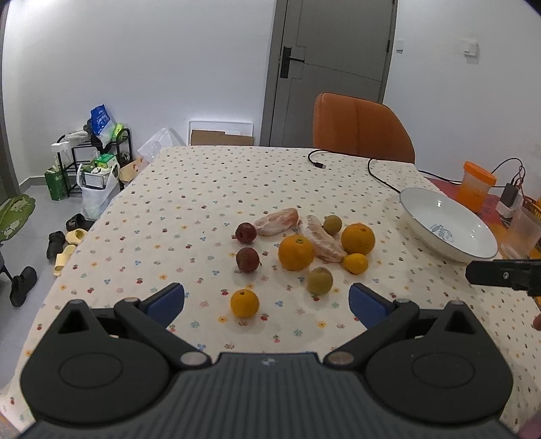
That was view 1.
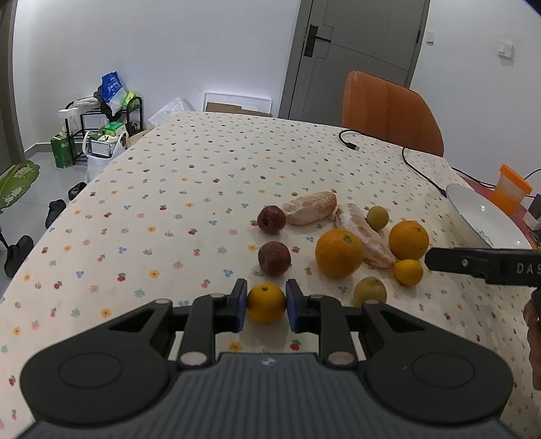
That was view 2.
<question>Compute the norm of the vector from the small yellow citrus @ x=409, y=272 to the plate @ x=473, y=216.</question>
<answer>26.7 cm</answer>
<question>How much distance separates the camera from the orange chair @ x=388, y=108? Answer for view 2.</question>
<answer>66.5 cm</answer>
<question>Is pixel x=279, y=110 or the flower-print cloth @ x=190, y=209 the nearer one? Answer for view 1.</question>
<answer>the flower-print cloth @ x=190, y=209</answer>
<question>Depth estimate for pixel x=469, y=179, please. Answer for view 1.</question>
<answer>46.8 cm</answer>
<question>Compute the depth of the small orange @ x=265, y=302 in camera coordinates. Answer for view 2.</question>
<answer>13.2 cm</answer>
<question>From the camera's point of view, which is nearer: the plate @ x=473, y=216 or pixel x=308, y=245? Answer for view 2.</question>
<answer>pixel x=308, y=245</answer>
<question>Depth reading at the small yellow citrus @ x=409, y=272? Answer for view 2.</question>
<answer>19.1 cm</answer>
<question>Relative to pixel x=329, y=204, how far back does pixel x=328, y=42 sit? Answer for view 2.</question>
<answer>103.4 cm</answer>
